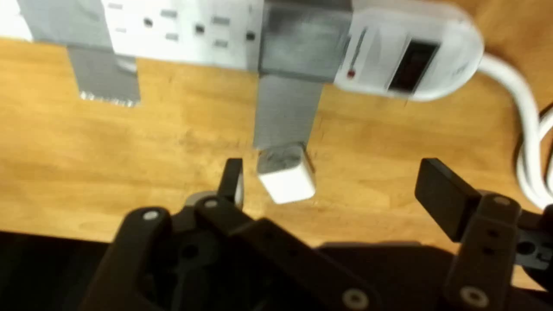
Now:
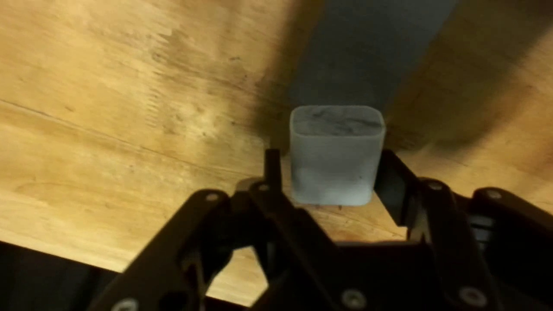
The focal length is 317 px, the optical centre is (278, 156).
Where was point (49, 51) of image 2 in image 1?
[129, 150]
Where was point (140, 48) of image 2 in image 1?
[172, 141]
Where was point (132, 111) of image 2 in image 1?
[176, 168]
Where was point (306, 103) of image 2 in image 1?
[264, 149]
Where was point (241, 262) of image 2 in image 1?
hidden
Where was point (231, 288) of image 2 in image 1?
hidden
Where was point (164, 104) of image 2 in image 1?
[191, 162]
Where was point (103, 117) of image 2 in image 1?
[162, 173]
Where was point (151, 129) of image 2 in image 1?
[188, 174]
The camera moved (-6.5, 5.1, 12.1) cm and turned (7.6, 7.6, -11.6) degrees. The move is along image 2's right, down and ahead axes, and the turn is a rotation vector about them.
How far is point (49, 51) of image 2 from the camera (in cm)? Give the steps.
Match in image 1: (129, 150)
Lens distortion: small
With the camera's turn undone = (129, 150) rotated by (-7.6, -7.6, 11.6) degrees = (74, 156)
Parallax in y = 156 - 51 = 105 px
Pixels from centre = 156 - 156 = 0 px
Depth = (focal length * move down - pixels from centre * move ahead) / parallax = (317 * 5.1 - 0 * 12.1) / 105 = (1616.7 - 0) / 105 = 1616.7 / 105 = 15.4 cm
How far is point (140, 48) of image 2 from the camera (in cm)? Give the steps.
Match in image 1: (172, 141)
Lens distortion: small
With the camera's turn undone = (172, 141) rotated by (-7.6, -7.6, 11.6) degrees = (125, 157)
Parallax in y = 157 - 48 = 109 px
Pixels from centre = 157 - 156 = 1 px
Depth = (focal length * move down - pixels from centre * move ahead) / parallax = (317 * 5.1 - 1 * 12.1) / 109 = (1616.7 - 12.1) / 109 = 1604.6 / 109 = 14.7 cm
